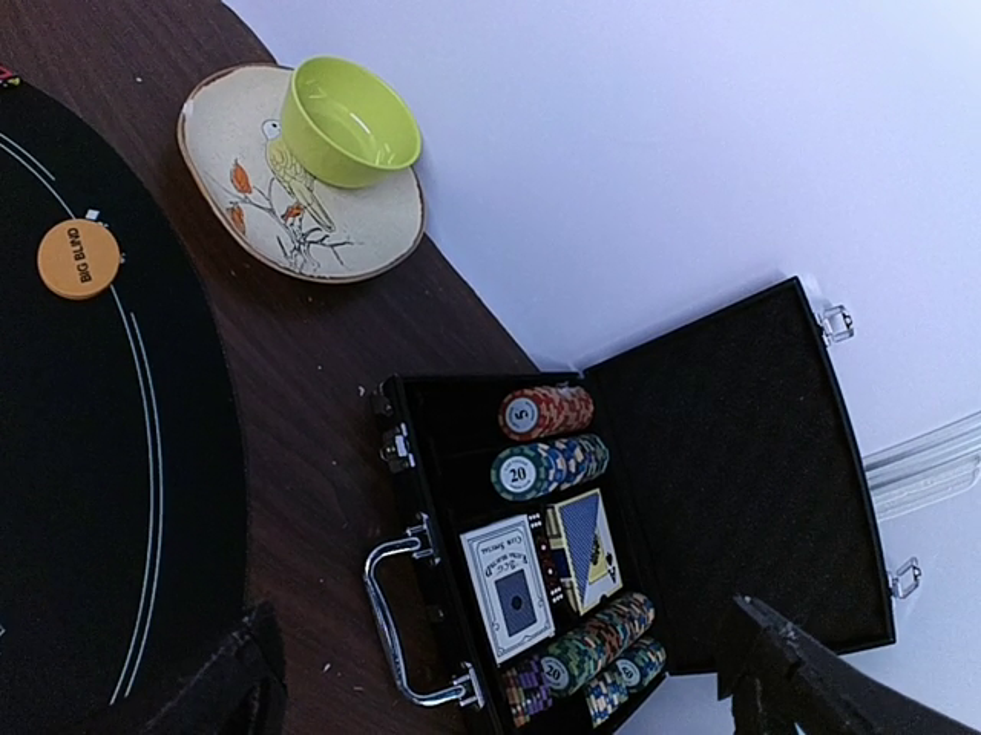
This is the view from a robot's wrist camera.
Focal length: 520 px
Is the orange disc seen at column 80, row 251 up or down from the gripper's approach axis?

Up

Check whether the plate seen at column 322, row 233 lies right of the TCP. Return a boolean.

False

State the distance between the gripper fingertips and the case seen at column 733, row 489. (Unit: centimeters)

About 34.8 centimeters

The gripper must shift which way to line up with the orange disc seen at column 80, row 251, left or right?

Left

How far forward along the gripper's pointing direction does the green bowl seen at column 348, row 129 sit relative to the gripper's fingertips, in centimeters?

About 35.3 centimeters

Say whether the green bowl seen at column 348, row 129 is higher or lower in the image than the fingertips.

Higher

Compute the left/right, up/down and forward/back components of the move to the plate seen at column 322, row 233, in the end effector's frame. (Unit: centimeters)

Left by 12.4 centimeters, up by 3.3 centimeters and forward by 28.4 centimeters

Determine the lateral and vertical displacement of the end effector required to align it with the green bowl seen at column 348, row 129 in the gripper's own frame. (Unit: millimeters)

Left by 122 millimeters and up by 107 millimeters

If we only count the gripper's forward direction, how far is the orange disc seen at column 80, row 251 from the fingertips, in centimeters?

About 15.3 centimeters

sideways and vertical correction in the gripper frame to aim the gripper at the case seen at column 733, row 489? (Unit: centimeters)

Right by 18.7 centimeters and down by 15.9 centimeters

